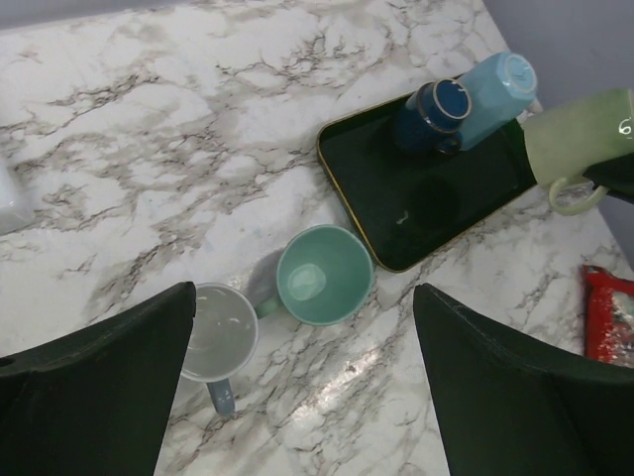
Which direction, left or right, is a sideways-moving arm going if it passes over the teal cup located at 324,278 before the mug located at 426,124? right
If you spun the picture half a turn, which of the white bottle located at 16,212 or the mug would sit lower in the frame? the mug
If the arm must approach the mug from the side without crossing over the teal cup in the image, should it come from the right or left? right
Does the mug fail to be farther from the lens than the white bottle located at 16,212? no
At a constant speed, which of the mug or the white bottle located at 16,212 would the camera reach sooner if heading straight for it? the white bottle
